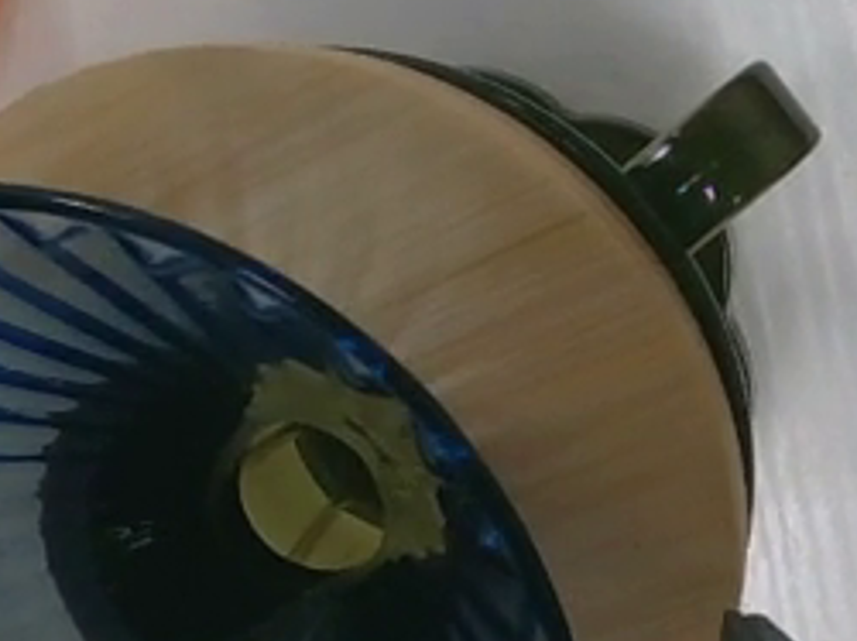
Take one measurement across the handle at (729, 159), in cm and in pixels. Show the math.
True size ≈ 1.3 cm
Endpoints: (691, 114), (759, 196)
Apparent size = √((759 − 691)² + (196 − 114)²) = 107 px
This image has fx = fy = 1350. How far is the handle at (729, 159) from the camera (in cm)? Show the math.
Distance = focal length × true size ÷ apparent size = 1350 × 1.3 ÷ 107 = 16.4 cm
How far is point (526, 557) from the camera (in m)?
0.11
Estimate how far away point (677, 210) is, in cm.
16.3
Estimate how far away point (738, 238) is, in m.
0.24
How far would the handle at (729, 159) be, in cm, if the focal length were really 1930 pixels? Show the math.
Distance = focal length × true size ÷ apparent size = 1930 × 1.3 ÷ 107 = 23.4 cm
